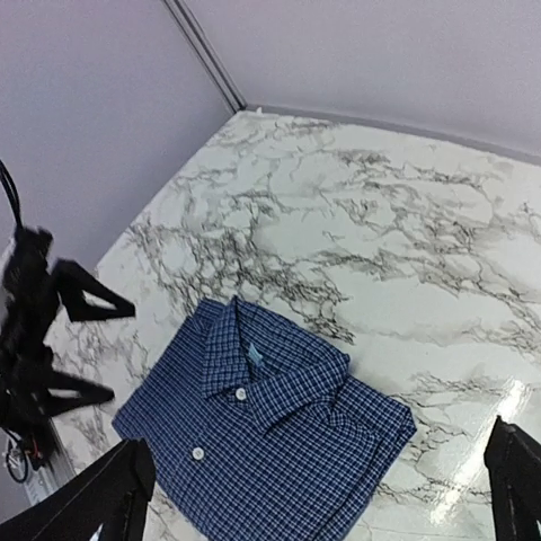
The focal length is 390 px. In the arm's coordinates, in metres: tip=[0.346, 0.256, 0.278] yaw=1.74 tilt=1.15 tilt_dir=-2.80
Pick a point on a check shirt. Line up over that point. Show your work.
Check shirt: pixel (267, 434)
Going straight down, the gripper lands at: (422, 499)
Offset right in the image ≈ -0.134 m
Offset up in the image ≈ 0.072 m
Image right, in the arm's axes = (cos(yaw), sin(yaw)) = (cos(1.74), sin(1.74)) = (-0.168, 0.986)
Image up, in the arm's axes = (-sin(yaw), cos(yaw)) = (-0.986, -0.168)
Move = offset right × image right + offset up × image up = -0.134 × (-0.168, 0.986) + 0.072 × (-0.986, -0.168) = (-0.048, -0.144) m
Target = tip + move = (0.346, 0.256) + (-0.048, -0.144) = (0.298, 0.112) m
Distance to move = √((-0.048)² + (-0.144)²) = 0.152 m
Lined up before the move (within 0.02 m)? 0.152 ≥ 0.02, so no
